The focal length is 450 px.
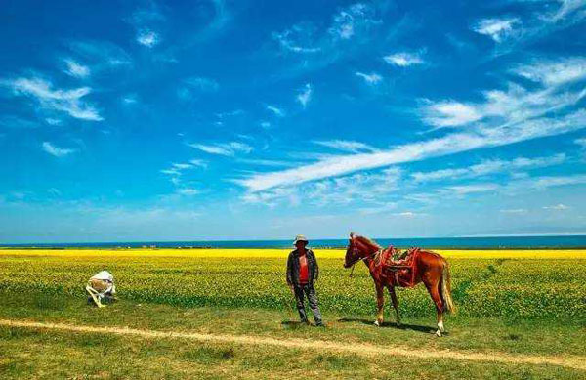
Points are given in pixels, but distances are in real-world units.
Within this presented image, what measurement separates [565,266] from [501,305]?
3192 centimetres

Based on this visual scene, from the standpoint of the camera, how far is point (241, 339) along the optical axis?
1559cm

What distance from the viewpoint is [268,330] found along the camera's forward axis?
55.4ft

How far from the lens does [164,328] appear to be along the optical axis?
17.5m

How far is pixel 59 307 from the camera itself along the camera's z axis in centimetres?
2209

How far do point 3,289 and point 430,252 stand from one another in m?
28.6

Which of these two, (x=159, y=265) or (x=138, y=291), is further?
(x=159, y=265)

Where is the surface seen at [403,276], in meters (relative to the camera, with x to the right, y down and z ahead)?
(4.17, 3.27, 16.91)

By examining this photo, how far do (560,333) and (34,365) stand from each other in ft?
55.6

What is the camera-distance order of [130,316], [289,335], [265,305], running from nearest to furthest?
[289,335] < [130,316] < [265,305]

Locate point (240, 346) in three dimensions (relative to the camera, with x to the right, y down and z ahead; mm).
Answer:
(-1668, 4989, 14344)

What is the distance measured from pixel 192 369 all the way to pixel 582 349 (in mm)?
11600

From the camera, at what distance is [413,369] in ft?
38.2

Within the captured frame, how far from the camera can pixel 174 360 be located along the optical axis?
12.9 meters

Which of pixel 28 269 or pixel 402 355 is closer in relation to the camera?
pixel 402 355

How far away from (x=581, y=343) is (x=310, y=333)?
28.9 feet

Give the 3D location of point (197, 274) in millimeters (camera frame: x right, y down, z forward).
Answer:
(-9028, 8056, 42594)

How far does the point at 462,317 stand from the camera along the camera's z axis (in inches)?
765

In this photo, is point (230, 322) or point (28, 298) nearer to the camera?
point (230, 322)

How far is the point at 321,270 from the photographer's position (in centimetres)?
4669

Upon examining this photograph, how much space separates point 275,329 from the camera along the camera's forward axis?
17.0m

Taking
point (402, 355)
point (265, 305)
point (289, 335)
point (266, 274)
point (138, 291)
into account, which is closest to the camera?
point (402, 355)

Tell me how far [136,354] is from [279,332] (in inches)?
203
